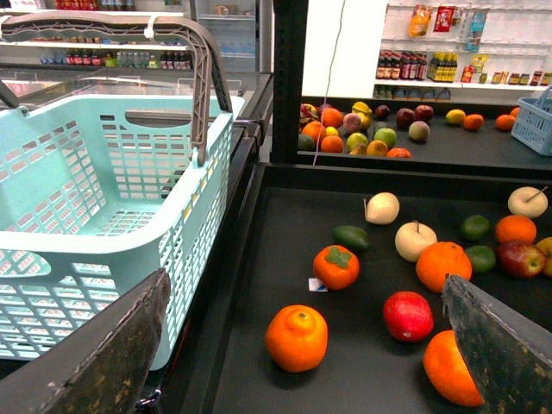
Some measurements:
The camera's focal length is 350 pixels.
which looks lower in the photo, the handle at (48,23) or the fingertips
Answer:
The fingertips.
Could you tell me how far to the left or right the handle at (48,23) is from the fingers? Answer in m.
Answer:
Left by 0.210 meters.
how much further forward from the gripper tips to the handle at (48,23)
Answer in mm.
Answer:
About 268 millimeters.
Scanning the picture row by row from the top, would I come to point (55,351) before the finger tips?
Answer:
No.
